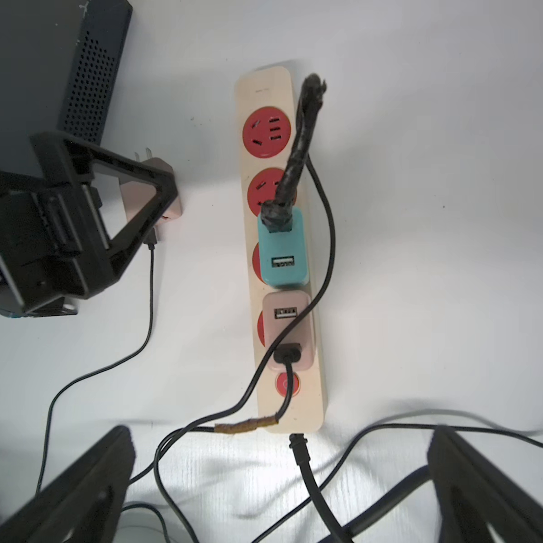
Question: If you crop this photo a little at a time from the top edge, which of the power strip or the adapter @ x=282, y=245 gets cut off first?
Answer: the power strip

Question: Suppose the gripper picks items starting from the bottom of the frame and working up. Which of the power strip or the adapter does it pick first?
Answer: the adapter

